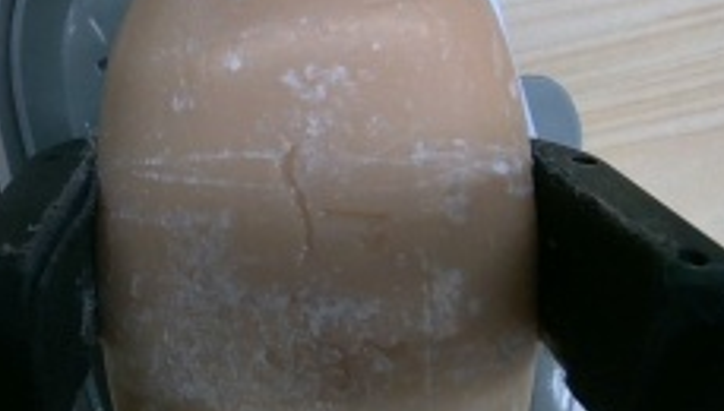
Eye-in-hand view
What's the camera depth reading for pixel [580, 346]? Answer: 8.8 centimeters
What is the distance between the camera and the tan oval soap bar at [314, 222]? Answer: 8.0 centimeters
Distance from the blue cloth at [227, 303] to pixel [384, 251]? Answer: not in view
